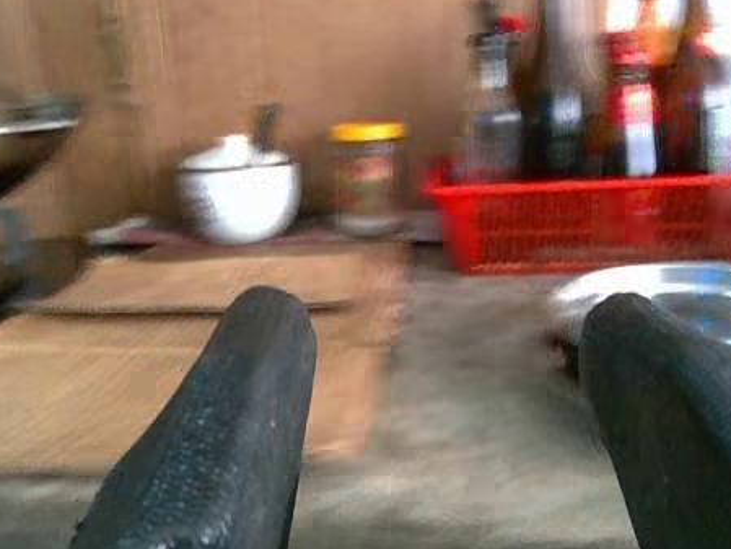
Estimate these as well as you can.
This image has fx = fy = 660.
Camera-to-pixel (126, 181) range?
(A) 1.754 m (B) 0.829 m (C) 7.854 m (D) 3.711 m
(B)
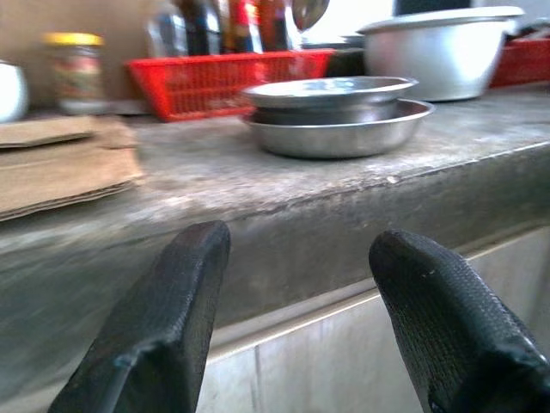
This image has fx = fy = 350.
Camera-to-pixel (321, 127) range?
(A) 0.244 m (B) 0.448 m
(A)
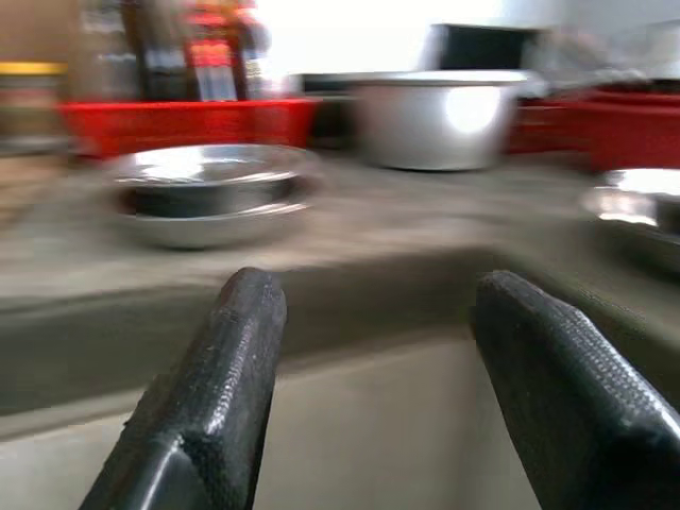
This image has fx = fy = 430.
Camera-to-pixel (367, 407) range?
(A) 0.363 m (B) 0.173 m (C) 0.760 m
(A)
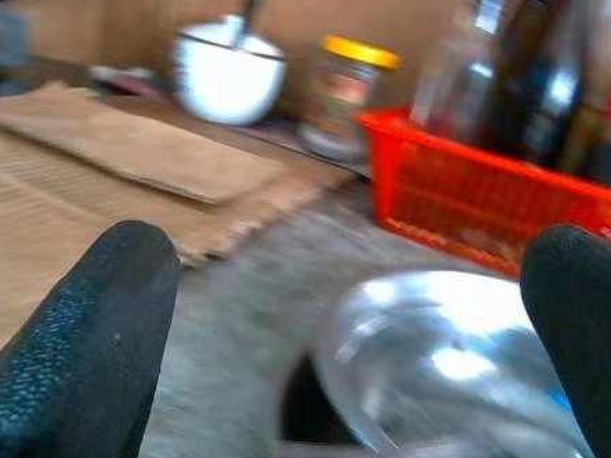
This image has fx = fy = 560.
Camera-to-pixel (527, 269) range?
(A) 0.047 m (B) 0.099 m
(B)
